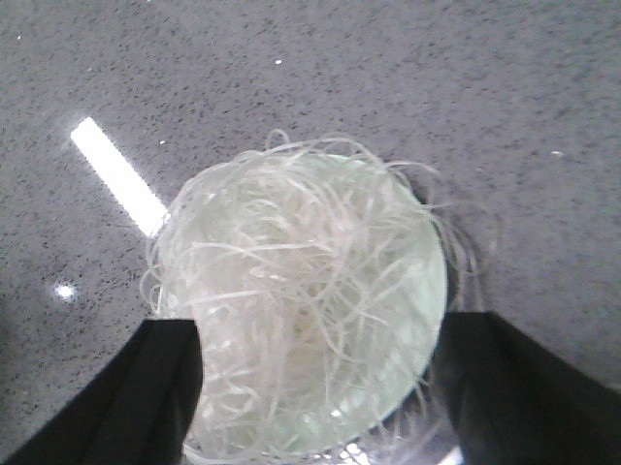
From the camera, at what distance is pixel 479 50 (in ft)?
1.024

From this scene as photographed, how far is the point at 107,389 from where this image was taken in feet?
0.273

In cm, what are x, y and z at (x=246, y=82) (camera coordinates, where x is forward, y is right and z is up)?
(37.3, -5.3, 11.0)

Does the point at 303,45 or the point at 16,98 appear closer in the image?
the point at 303,45

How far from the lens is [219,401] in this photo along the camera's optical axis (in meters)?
0.270

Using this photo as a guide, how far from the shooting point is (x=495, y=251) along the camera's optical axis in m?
0.263

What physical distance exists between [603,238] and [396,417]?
143 mm

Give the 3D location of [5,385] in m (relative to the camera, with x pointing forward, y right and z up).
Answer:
(0.351, -0.227, -0.120)

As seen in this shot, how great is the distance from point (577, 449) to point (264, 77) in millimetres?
340

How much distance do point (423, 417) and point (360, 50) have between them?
24.7cm

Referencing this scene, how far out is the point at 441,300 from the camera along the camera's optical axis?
257 mm

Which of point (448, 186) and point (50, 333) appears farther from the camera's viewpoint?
point (50, 333)

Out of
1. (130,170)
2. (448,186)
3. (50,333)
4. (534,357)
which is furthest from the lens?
(130,170)

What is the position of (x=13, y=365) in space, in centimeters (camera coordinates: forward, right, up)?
(35.5, -22.3, -10.6)

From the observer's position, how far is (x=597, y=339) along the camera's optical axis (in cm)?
23.4

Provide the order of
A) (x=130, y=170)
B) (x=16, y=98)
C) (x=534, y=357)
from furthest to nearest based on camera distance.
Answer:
(x=16, y=98) > (x=130, y=170) > (x=534, y=357)

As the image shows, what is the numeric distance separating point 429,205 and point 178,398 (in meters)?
0.219

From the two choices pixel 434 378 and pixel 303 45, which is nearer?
pixel 434 378

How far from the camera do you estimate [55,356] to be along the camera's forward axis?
345mm

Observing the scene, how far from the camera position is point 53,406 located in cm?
33.0

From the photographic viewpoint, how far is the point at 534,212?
0.867ft

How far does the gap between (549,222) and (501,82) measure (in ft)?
0.316

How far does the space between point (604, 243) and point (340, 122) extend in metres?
0.174
